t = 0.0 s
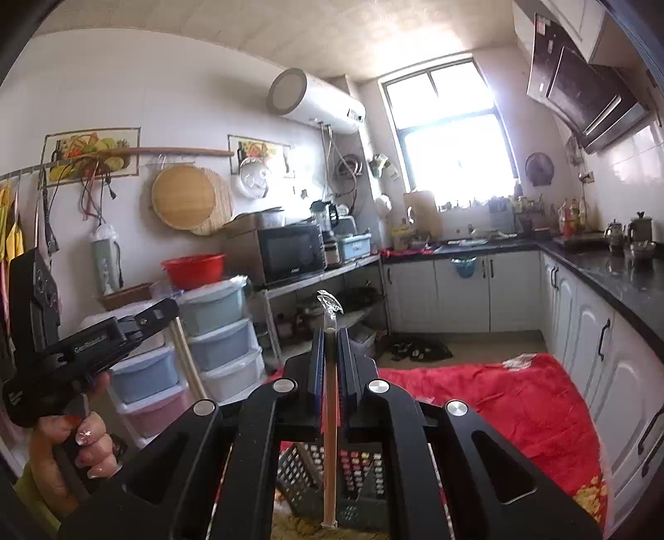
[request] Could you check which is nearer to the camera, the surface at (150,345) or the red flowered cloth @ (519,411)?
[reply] red flowered cloth @ (519,411)
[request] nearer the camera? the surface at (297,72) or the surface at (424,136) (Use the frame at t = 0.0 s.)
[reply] surface at (297,72)
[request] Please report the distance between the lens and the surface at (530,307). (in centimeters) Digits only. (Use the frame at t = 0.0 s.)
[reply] 139
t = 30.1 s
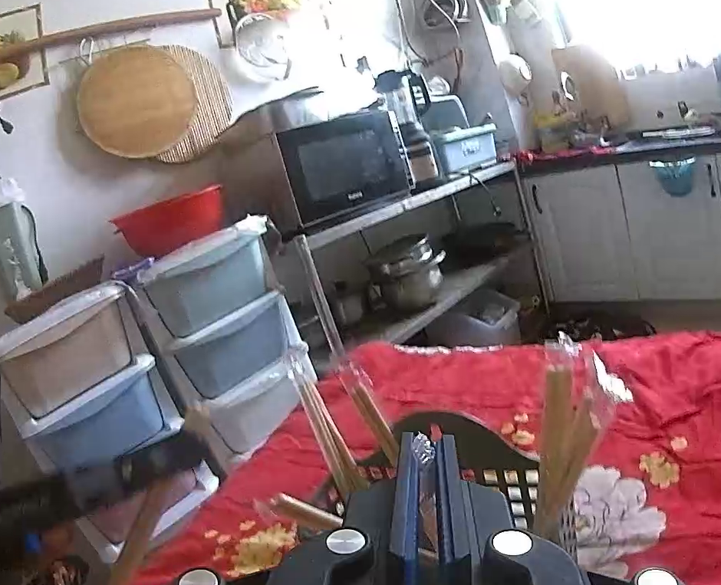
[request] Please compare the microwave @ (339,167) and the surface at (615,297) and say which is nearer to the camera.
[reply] microwave @ (339,167)
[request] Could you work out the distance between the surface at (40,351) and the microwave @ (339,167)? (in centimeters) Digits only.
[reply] 86
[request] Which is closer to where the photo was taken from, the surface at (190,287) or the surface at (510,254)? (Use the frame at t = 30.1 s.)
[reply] surface at (190,287)
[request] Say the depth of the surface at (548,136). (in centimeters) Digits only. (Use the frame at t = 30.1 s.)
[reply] 215
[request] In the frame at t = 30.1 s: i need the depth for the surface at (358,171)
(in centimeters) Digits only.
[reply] 127
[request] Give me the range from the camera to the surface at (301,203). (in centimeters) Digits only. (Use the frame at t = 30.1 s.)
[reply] 117
